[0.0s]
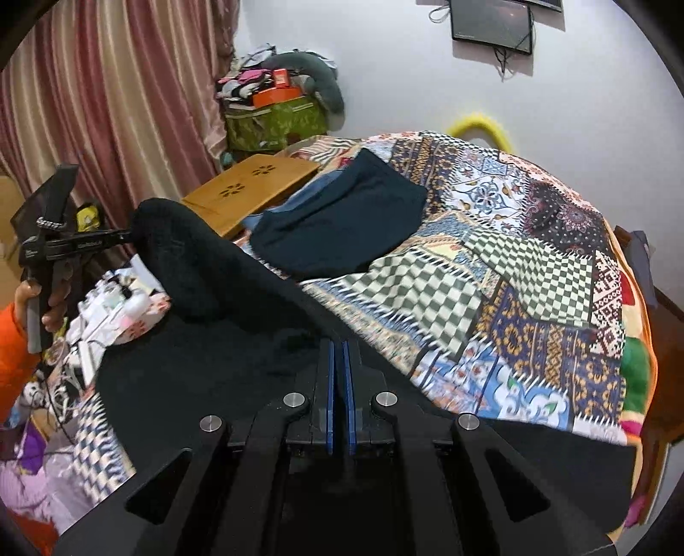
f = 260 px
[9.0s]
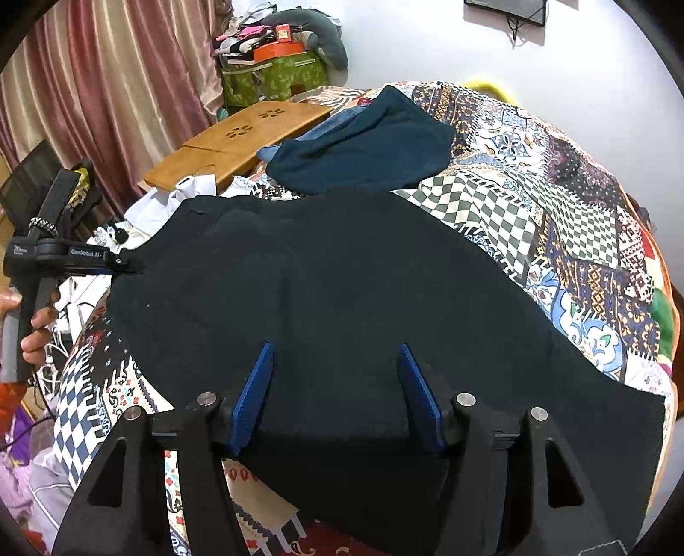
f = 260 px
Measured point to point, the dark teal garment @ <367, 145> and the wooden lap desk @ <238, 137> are 39.4 cm apart.
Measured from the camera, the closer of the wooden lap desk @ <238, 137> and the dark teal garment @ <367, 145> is the dark teal garment.
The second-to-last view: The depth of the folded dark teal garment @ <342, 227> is 47.3 cm.
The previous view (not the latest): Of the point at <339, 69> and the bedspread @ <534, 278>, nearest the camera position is the bedspread @ <534, 278>.
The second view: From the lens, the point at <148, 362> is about 12.2 cm away.
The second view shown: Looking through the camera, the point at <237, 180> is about 39.1 cm away.
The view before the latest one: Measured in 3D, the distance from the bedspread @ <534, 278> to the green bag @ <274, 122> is 147.6 cm.
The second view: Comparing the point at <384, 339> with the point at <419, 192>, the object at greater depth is the point at <419, 192>.
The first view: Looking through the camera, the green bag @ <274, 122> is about 129.0 cm away.
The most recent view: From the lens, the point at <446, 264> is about 17.0 cm away.
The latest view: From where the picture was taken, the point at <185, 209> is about 32.3 cm away.
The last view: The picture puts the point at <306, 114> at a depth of 65.1 cm.
